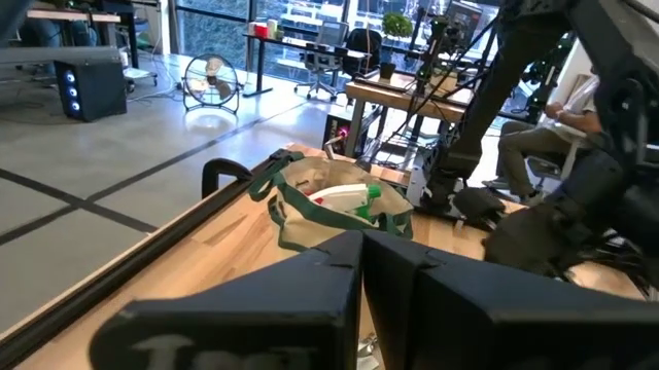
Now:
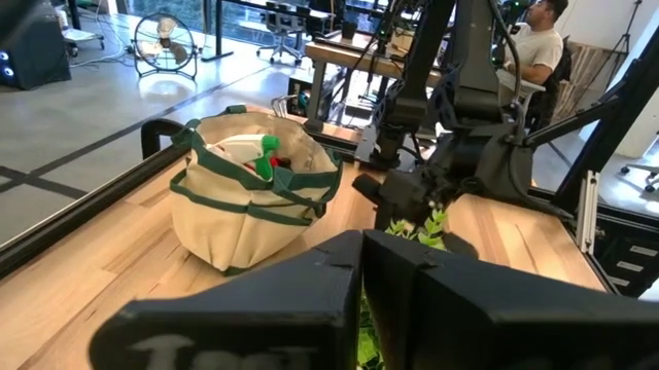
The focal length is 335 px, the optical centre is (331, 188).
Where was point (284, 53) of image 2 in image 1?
[320, 90]
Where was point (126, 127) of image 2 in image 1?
[173, 158]
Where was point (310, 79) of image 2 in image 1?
[348, 116]
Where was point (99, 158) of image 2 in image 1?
[147, 187]
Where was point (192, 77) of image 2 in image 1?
[233, 112]
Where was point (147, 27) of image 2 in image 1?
[197, 66]
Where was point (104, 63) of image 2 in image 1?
[156, 98]
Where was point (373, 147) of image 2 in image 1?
[423, 191]
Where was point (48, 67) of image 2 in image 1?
[109, 102]
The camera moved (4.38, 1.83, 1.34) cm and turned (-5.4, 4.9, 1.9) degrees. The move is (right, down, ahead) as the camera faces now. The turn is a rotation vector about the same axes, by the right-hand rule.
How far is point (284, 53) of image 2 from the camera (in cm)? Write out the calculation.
In image 1: (320, 90)
Lens distortion: small
Corrected for the turn = (320, 90) rotated by (5.4, -4.9, -1.9) degrees = (286, 55)
Parallax in x = 286 − 284 = 2 px, too small to triangulate
Estimated depth ≈ 505.5 cm
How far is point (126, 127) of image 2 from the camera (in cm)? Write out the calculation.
In image 1: (173, 158)
Lens distortion: small
Corrected for the turn = (173, 158) rotated by (5.4, -4.9, -1.9) degrees = (133, 130)
Parallax in x = 133 − 126 = 7 px, too small to triangulate
Estimated depth ≈ 254.4 cm
